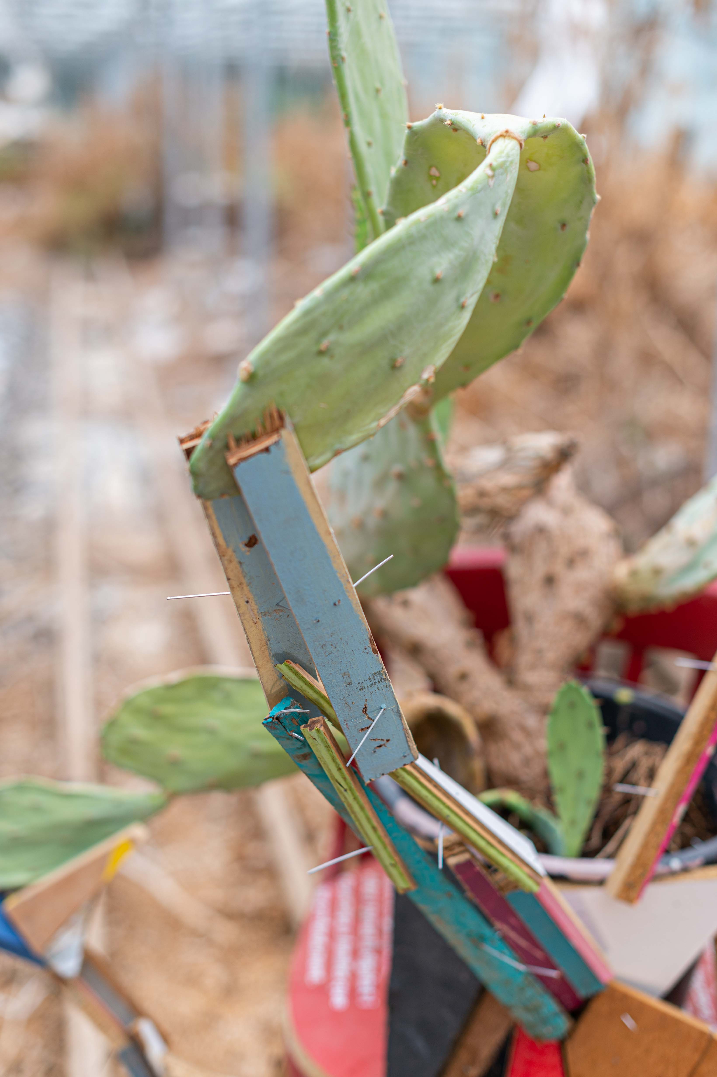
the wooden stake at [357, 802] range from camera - 44.5 cm
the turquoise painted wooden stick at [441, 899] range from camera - 49.5 cm
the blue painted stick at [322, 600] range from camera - 39.6 cm
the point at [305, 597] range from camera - 39.5 cm
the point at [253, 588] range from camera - 41.0 cm
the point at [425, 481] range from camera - 62.1 cm
